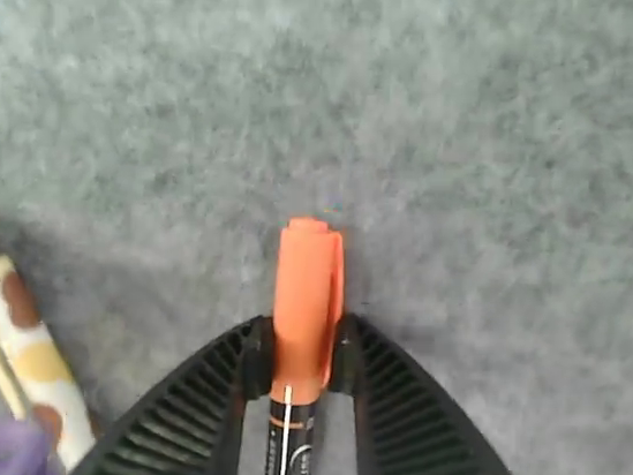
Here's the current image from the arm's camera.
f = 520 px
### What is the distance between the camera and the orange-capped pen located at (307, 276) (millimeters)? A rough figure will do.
114 mm

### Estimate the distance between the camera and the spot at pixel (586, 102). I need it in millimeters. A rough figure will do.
107 mm

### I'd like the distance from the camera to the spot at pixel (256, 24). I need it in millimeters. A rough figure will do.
115 mm

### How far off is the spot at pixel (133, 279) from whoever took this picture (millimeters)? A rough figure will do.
127 mm

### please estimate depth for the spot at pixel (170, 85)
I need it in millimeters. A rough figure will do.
120 mm

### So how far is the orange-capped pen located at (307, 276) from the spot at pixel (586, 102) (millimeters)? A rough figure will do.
69 mm

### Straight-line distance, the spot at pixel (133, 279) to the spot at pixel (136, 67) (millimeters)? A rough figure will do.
49 mm

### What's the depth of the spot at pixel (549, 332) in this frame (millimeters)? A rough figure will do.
113 mm

